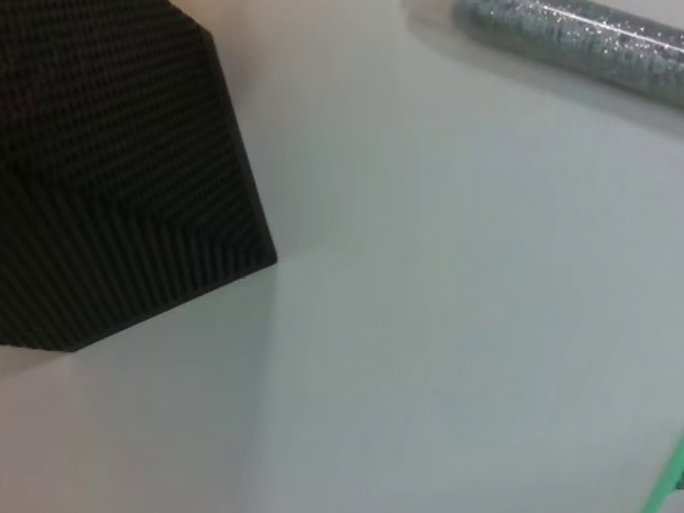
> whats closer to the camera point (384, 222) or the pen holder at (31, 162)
pen holder at (31, 162)
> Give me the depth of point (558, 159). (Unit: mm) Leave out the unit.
223
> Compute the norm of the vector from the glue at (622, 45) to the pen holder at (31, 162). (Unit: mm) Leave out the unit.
127
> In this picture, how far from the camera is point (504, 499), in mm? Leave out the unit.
214
